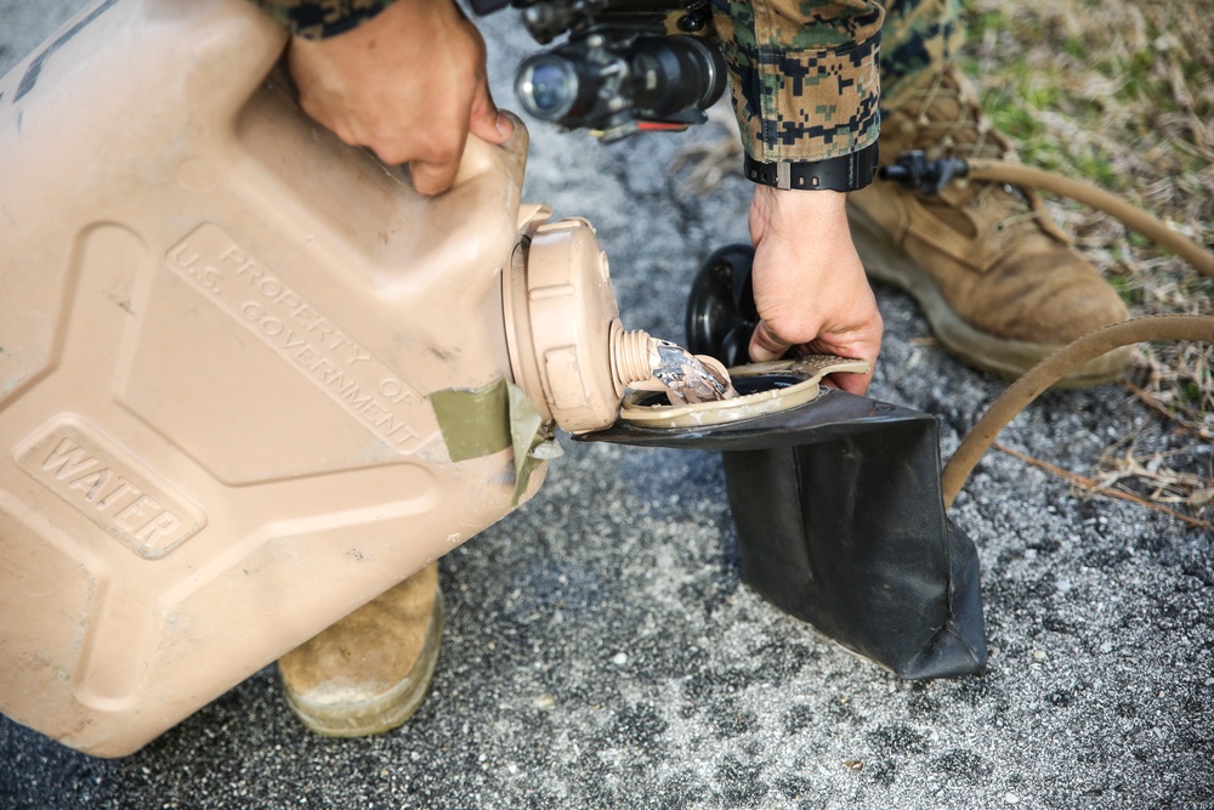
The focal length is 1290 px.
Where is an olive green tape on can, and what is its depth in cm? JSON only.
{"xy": [492, 426], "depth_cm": 54.5}
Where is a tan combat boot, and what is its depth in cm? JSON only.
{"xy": [977, 247], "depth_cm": 78.3}
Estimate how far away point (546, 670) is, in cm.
66.8
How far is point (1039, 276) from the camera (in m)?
0.760
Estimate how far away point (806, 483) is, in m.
0.621
